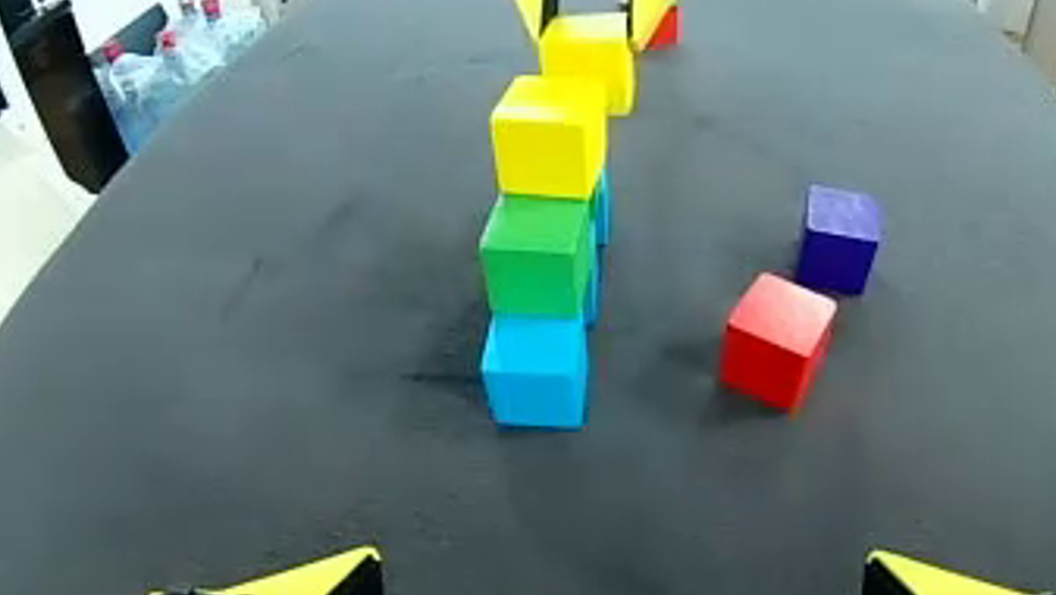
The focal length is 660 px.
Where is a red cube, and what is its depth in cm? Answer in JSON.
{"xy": [781, 324], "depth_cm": 21.4}
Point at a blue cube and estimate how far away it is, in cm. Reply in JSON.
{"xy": [537, 355], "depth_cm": 20.5}
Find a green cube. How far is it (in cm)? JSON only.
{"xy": [537, 245], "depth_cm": 19.8}
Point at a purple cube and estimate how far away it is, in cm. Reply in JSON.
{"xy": [844, 220], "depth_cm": 25.0}
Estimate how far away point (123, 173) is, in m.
0.36
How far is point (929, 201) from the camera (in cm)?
31.2
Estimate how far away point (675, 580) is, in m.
0.18
